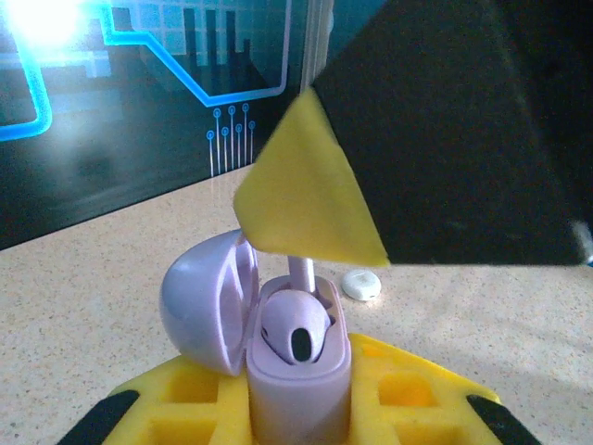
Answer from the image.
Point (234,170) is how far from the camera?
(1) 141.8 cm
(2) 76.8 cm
2
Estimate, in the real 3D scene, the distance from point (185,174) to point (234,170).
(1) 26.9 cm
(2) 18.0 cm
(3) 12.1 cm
3
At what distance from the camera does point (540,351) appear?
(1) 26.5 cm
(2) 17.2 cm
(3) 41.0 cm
3
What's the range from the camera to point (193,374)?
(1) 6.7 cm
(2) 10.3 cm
1
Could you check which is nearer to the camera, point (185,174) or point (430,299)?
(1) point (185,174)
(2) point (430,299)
2
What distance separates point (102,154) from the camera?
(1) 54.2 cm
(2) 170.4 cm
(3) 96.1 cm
1
